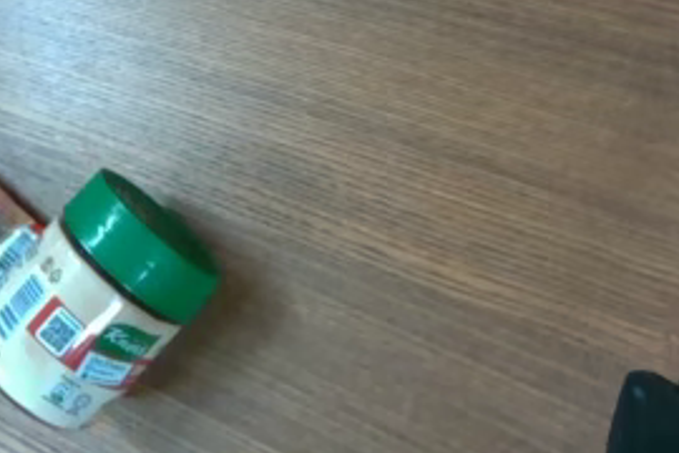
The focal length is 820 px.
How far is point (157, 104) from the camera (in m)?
0.382
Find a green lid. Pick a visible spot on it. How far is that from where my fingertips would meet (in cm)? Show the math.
Where the fingertips would meet: pixel (217, 410), depth: about 9.5 cm
Green lid: pixel (134, 237), depth: about 29.7 cm
Ahead = object depth - fingertip depth = 29.7 - 9.5 = 20.2 cm
Right of the fingertips: about -3.0 cm
Down from the fingertips: about 1.1 cm
Straight-line distance = sqrt(ahead^2 + right^2 + down^2) = sqrt(20.2^2 + (-3.0)^2 + 1.1^2) = 20.5 cm
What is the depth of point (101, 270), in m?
0.297
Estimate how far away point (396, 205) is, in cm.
33.6
